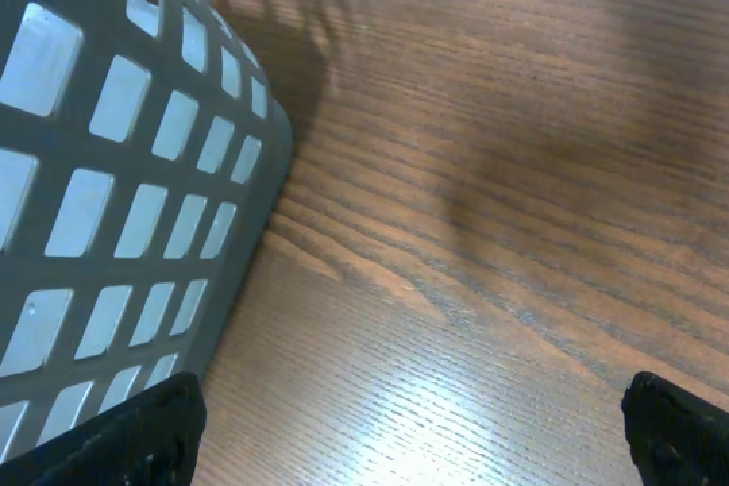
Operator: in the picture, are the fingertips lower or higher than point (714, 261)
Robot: Lower.
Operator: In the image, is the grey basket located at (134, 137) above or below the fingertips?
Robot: Above.
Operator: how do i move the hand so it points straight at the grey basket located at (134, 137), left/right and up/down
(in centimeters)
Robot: 7.7 cm to the left and 4.5 cm up.
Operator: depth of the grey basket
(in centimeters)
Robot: 12.3 cm.
